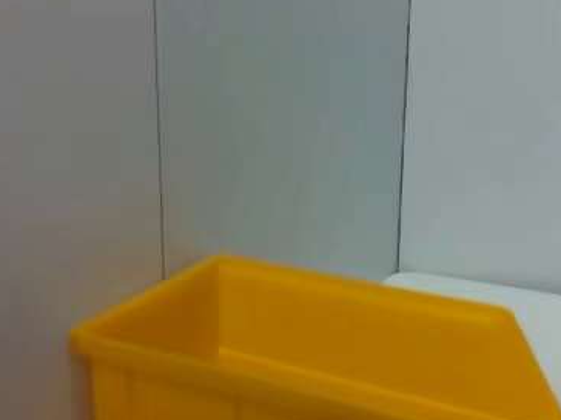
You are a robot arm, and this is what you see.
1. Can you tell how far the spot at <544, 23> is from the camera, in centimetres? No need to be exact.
About 81 cm
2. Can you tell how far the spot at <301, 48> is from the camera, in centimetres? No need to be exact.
About 66 cm
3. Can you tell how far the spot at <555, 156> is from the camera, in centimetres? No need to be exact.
About 84 cm
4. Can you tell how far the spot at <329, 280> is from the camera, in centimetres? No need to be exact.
About 54 cm
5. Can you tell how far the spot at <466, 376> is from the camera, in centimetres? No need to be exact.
About 51 cm
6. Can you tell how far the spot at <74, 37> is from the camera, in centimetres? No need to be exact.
About 44 cm
